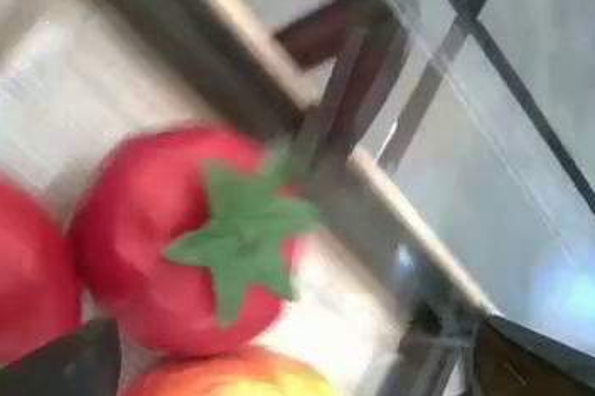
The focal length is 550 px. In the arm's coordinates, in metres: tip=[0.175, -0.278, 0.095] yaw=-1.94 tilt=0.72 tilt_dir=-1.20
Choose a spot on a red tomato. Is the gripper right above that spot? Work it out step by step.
Red tomato: at (145, 198)
Going straight down, the gripper lands at: (221, 335)
Gap right in the image ~ -0.020 m
Gap up in the image ~ 0.032 m
Image right, in the arm's axes = (cos(yaw), sin(yaw)) = (cos(-1.94), sin(-1.94)) = (-0.361, -0.933)
Image up, in the arm's axes = (-sin(yaw), cos(yaw)) = (0.933, -0.361)
Move = gap right * image right + gap up * image up = -0.020 * (-0.361, -0.933) + 0.032 * (0.933, -0.361) = (0.037, 0.007) m
Goal = tip + move = (0.175, -0.278) + (0.037, 0.007) = (0.212, -0.271) m
Length of the move = sqrt(0.037**2 + 0.007**2) = 0.038 m
Lined up (within 0.02 m)? 0.038 >= 0.02, so no
